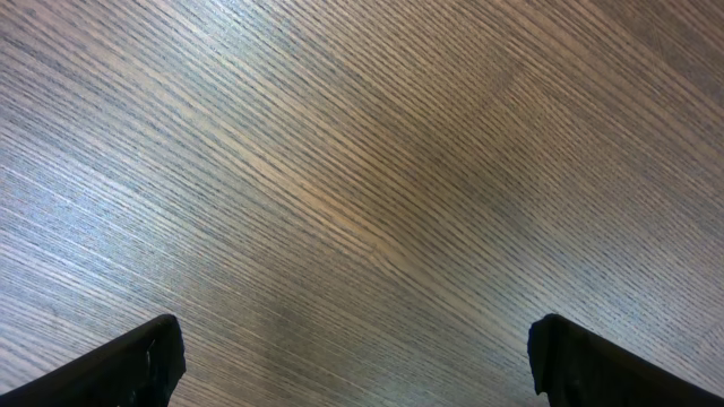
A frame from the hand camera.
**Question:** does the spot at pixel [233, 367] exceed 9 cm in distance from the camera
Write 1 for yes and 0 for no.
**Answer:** 1

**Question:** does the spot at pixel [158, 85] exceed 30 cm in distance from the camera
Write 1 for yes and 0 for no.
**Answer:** 0

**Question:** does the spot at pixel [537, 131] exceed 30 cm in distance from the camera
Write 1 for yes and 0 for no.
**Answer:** 0

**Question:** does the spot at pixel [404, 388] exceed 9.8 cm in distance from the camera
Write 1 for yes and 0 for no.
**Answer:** 1

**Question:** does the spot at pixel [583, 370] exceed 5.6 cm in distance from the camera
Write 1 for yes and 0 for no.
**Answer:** 1

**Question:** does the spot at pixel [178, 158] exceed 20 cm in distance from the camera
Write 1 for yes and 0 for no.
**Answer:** 0

